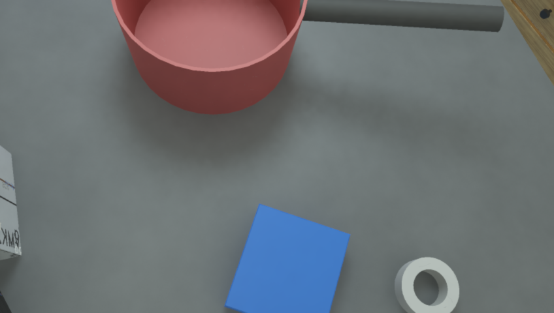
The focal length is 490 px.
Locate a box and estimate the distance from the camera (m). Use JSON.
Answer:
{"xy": [287, 265], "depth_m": 0.420}

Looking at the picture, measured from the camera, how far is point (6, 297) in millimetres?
417

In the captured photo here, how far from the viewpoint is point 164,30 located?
508 millimetres

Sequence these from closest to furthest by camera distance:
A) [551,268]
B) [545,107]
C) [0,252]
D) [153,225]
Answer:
[0,252], [153,225], [551,268], [545,107]

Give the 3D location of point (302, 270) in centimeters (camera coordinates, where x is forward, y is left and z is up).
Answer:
(42.0, -2.2, -9.7)

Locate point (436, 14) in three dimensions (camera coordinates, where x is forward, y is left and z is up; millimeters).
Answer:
(418, -136, 122)

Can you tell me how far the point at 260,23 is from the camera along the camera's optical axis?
0.524 metres

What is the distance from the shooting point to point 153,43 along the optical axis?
0.502m

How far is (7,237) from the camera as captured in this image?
405mm

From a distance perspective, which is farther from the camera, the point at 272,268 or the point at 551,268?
the point at 551,268

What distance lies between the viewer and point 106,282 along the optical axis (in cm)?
43.0

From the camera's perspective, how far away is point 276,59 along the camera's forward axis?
429 mm

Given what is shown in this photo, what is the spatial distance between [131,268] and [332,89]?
26.4 centimetres

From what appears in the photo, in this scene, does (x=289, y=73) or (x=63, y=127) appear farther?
(x=289, y=73)

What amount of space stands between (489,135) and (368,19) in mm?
194

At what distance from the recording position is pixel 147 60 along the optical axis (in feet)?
1.366

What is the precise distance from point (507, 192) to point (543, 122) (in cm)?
9.5

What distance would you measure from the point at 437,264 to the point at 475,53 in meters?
0.247
